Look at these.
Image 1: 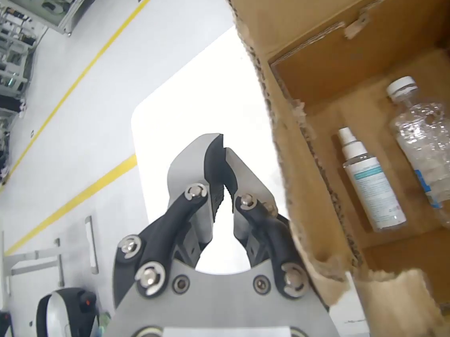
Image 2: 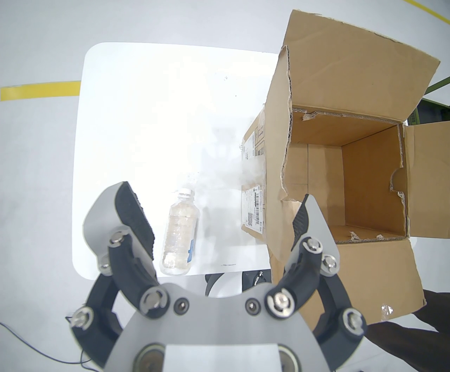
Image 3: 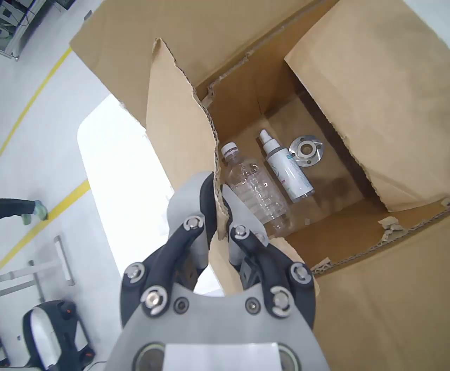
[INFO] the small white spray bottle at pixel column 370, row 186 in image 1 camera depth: 23 cm
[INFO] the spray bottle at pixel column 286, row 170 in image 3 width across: 4 cm
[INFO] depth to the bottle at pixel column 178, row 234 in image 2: 35 cm
